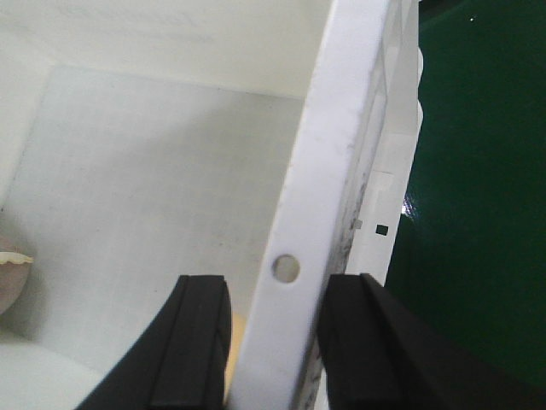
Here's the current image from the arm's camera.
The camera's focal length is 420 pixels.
What's the additional depth of the spot at pixel (29,344) compared with the spot at pixel (407,92)?
Answer:
134 mm.
Along the viewing direction, how far away is the spot at pixel (6,192)?
Answer:
405 mm.
Compute the depth of the spot at pixel (513,199) in camera coordinates.
Answer:
347 mm.
Is the spot at pixel (4,335) or the spot at pixel (130,367) the nearer one?
Answer:
The spot at pixel (130,367).
In three-dimensional space, how far apart are the spot at pixel (130,367) and the spot at pixel (96,301)?
Answer:
327 mm.
